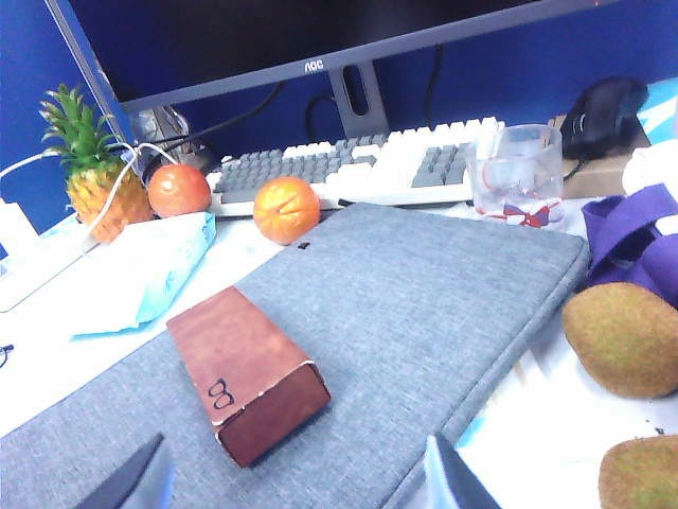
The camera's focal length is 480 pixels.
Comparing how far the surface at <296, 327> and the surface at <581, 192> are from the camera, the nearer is the surface at <296, 327>.
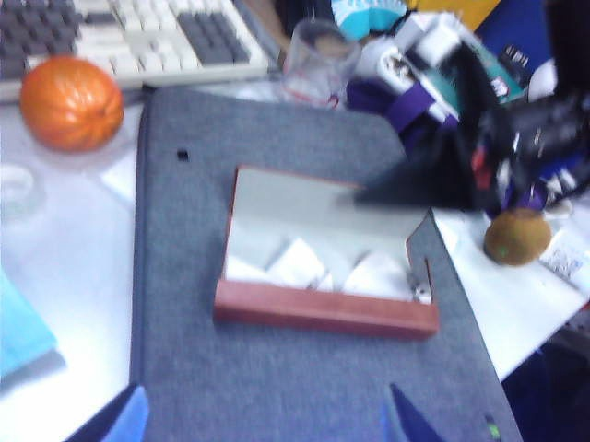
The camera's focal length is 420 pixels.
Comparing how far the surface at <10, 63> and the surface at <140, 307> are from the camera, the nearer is the surface at <140, 307>.
